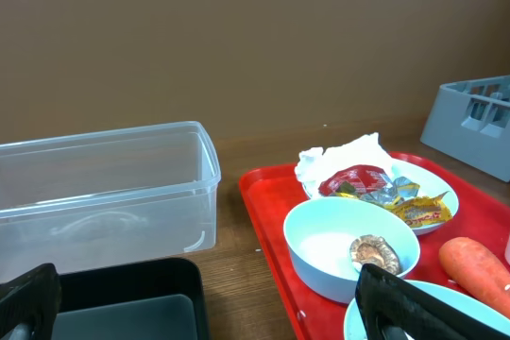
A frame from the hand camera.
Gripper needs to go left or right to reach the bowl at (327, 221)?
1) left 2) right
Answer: 2) right
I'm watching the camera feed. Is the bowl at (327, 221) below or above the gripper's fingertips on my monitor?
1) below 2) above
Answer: 2) above
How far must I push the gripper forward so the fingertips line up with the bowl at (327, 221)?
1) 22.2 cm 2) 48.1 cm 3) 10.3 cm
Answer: 1) 22.2 cm
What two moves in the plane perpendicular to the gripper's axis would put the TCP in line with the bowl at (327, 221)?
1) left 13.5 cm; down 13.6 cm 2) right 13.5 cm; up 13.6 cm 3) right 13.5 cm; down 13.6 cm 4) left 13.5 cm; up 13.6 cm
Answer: 3) right 13.5 cm; down 13.6 cm
